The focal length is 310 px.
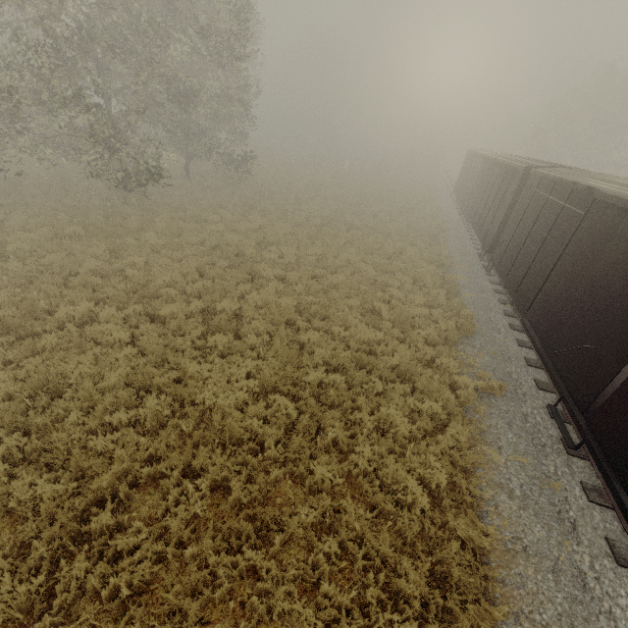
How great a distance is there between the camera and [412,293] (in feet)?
42.8

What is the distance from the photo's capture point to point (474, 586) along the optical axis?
480cm

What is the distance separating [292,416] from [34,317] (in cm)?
759

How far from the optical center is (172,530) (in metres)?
4.76

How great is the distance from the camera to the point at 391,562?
4891mm

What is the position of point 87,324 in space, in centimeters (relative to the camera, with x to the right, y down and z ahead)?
(-631, 29, 876)

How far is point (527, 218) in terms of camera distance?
11023 mm

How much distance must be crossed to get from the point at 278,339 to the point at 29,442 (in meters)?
5.41

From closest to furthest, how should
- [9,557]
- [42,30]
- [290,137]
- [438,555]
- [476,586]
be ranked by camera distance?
[9,557] < [476,586] < [438,555] < [42,30] < [290,137]

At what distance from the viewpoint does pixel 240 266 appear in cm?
1296

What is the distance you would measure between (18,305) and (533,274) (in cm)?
1461

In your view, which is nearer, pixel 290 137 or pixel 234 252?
pixel 234 252

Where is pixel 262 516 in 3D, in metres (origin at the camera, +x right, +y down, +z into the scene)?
(-0.81, 3.20, 4.96)

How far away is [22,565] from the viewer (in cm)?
429

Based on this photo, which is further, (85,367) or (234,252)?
(234,252)

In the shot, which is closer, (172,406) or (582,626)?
(582,626)

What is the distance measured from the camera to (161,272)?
11516mm

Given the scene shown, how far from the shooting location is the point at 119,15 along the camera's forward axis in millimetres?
14094

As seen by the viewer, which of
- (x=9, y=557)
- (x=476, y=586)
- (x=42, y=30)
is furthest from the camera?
(x=42, y=30)

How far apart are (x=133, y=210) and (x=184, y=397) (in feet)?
43.6

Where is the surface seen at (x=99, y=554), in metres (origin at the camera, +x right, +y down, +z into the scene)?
(-3.20, 3.59, 4.68)
